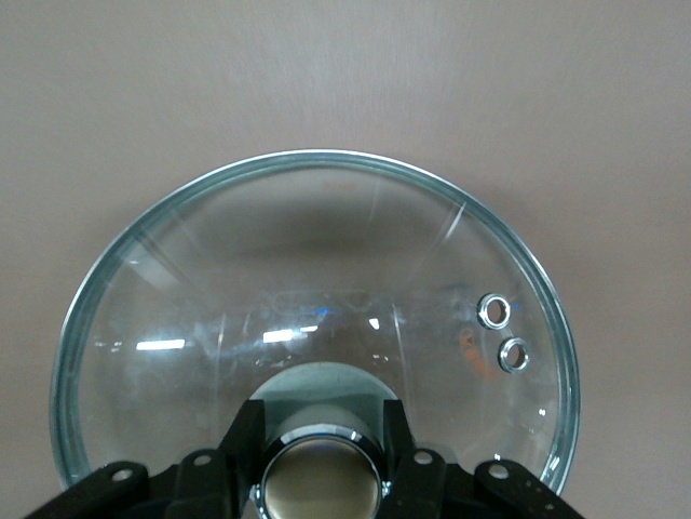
the lid knob at (319, 475) distance to camera = 13.3 cm
the spot at (407, 159) distance to camera = 20.3 cm
the spot at (258, 242) observed depth = 21.1 cm
measured depth of the spot at (640, 218) = 21.7 cm
sensor-to-spot at (421, 180) distance = 20.1 cm
